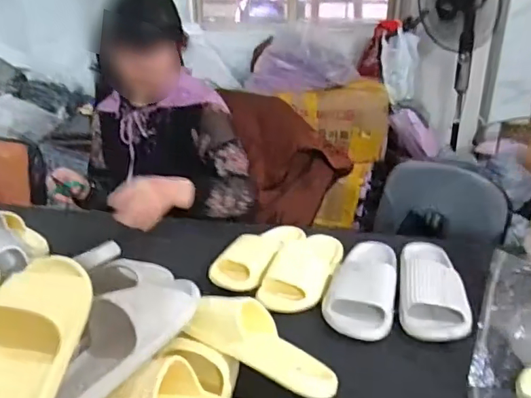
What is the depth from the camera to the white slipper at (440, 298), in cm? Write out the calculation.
Opposite edges: (433, 243), (433, 342)
True size across the line of sight ~ 16.7 cm
Size in the image = 342 - 243 = 99 px
Focal length ~ 510 px
Distance = focal length * true size / size in the image = 510 * 16.7 / 99 = 86.0 cm
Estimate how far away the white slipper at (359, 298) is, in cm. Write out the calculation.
Opposite edges: (365, 241), (365, 341)
True size across the line of sight ~ 17.7 cm
Size in the image = 341 - 241 = 100 px
Distance = focal length * true size / size in the image = 510 * 17.7 / 100 = 90.3 cm
